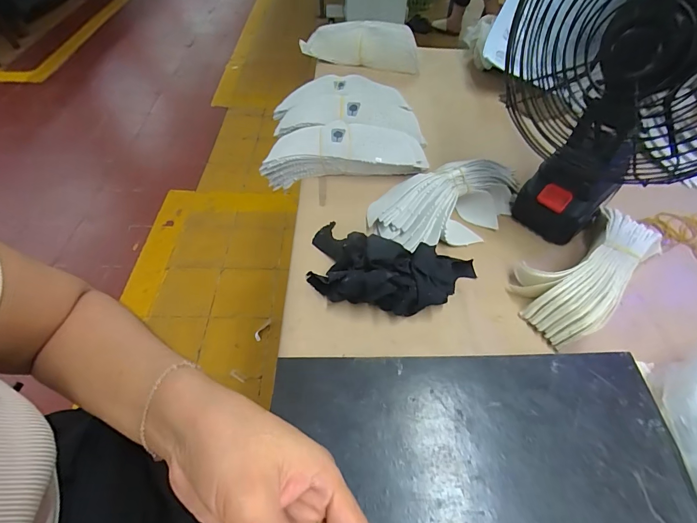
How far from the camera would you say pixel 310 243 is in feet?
1.375

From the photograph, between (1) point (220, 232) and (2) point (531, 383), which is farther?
(1) point (220, 232)

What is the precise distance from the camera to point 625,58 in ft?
1.033

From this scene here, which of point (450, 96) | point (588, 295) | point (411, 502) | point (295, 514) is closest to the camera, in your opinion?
point (295, 514)

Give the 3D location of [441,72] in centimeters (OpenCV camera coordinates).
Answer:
(17.1, -34.6, 67.8)

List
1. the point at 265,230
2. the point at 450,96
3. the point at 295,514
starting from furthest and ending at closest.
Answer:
the point at 265,230
the point at 450,96
the point at 295,514

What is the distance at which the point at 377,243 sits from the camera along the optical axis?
0.368 meters

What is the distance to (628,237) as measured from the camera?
1.238 ft

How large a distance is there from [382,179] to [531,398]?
312mm

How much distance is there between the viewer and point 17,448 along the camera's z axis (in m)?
0.215

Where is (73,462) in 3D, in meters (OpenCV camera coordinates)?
(-0.243, 0.178, 0.327)

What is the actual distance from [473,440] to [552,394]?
78 millimetres

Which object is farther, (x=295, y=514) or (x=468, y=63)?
(x=468, y=63)

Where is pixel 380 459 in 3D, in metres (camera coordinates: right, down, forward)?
(0.023, 0.143, 0.268)

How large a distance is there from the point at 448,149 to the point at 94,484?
2.025 feet

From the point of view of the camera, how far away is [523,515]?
0.821 ft

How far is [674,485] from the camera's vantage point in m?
0.260

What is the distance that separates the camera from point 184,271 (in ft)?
4.275

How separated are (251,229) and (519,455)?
1.254m

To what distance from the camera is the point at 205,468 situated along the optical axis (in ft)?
0.574

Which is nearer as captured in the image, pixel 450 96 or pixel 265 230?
pixel 450 96

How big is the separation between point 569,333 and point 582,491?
0.128 metres

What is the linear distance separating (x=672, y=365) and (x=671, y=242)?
0.584 ft
